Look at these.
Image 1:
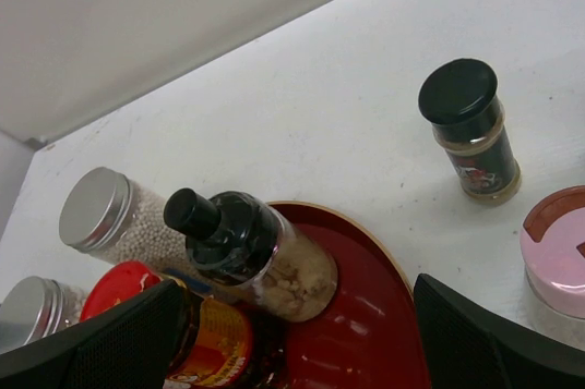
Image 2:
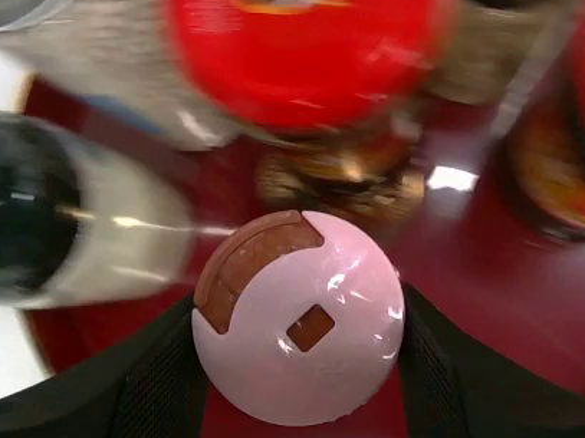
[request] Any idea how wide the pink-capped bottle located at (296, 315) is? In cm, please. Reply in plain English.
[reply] 5cm or so.
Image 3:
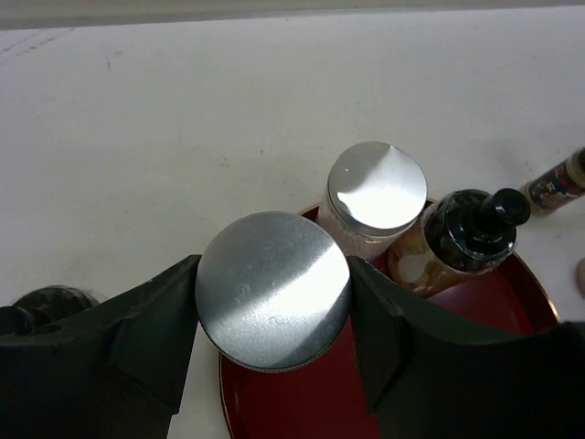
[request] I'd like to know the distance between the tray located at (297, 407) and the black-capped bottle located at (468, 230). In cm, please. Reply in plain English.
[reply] About 20cm, straight-line.
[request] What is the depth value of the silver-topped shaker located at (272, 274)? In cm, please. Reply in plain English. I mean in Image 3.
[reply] Somewhere near 13cm.
